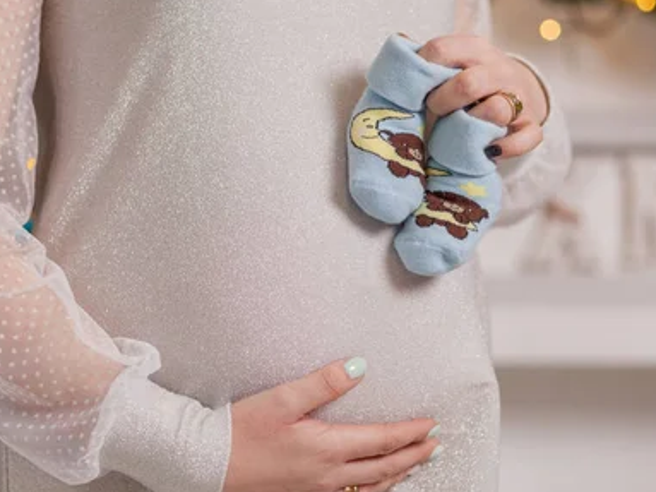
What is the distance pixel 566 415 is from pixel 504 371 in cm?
16

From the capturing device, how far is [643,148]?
2509mm

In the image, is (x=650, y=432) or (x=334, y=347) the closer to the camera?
(x=334, y=347)

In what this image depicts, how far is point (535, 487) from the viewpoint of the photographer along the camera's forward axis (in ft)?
8.63

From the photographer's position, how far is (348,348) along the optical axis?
3.30 ft

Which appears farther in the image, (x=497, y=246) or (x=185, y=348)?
(x=497, y=246)

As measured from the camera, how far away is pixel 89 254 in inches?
39.3

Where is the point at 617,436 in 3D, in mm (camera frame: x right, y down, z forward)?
(578, 379, 2595)

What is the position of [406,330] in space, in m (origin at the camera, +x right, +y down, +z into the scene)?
(0.06, 0.07, 1.03)

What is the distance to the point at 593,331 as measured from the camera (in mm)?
2411

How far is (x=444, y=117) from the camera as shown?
1.02 meters

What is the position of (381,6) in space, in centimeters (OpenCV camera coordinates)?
(4, -20, 105)

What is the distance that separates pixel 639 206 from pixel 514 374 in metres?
0.41

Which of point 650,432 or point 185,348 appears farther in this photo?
point 650,432

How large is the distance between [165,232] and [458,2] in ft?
1.49

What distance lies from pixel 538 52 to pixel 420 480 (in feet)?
5.31

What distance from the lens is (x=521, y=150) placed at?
1.07m

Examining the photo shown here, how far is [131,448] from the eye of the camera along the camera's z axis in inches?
36.3

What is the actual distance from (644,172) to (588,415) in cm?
50

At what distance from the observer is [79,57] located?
100 centimetres

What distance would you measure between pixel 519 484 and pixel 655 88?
2.75 ft
